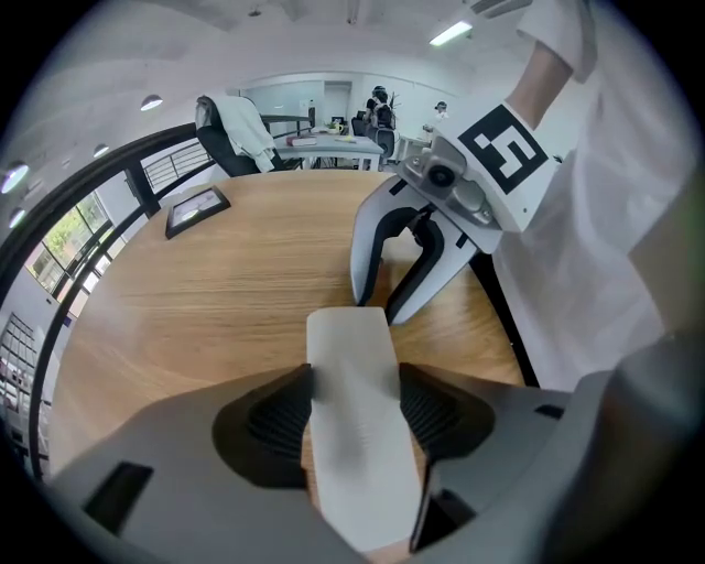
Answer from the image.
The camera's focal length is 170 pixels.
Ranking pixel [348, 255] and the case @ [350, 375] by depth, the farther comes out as pixel [348, 255].
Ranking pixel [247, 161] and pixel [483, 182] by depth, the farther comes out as pixel [247, 161].
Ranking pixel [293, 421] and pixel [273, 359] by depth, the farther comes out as pixel [273, 359].
